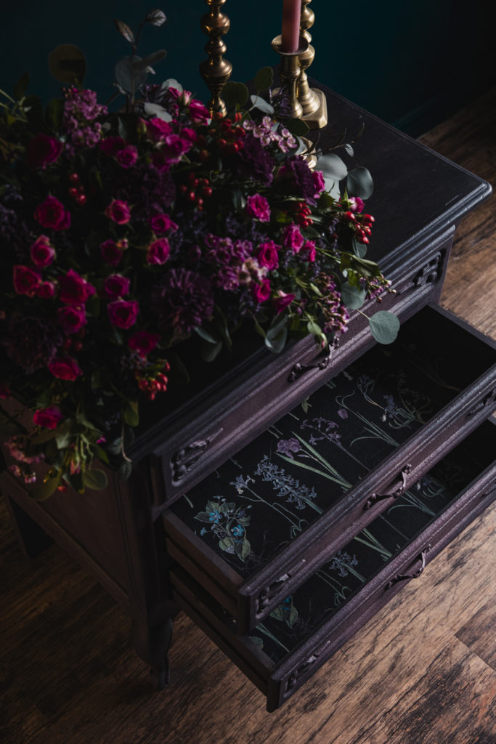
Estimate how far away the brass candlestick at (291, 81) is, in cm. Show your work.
Edges: (302, 38), (297, 119)
Actual span: about 11.5 cm
Apparent span = sqrt((302 - 297)^2 + (119 - 38)^2) = 81 px
Focal length: about 880 px
Distance from the camera = focal length * actual span / apparent span = 880 * 11.5 / 81 = 124.9 cm
